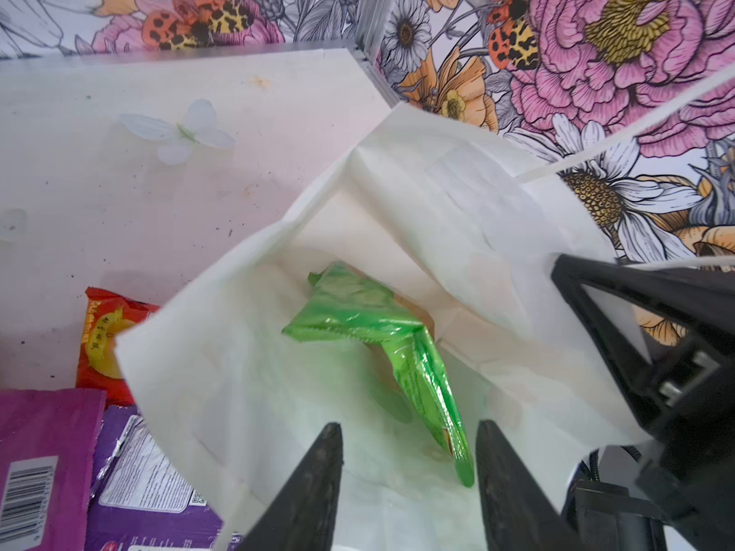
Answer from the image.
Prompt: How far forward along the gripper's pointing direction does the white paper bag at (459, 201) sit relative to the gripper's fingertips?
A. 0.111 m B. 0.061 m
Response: A

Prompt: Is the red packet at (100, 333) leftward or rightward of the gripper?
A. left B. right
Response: A

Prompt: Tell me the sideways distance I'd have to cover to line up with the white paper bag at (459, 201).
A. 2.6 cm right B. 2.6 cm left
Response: A

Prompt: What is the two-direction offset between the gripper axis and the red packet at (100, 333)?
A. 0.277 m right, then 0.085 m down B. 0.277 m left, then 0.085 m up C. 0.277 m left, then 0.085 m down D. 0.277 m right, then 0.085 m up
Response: C

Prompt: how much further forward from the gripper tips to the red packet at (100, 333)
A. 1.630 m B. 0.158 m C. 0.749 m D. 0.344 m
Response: B

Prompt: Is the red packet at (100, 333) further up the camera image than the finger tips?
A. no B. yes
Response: B

